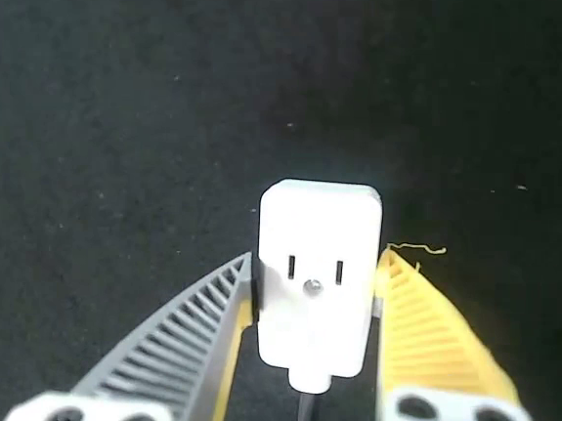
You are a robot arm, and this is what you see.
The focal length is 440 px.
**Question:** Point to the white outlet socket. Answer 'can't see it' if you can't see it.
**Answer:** (321, 281)

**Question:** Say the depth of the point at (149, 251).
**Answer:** 15.8 cm

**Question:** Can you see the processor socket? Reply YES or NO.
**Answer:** NO

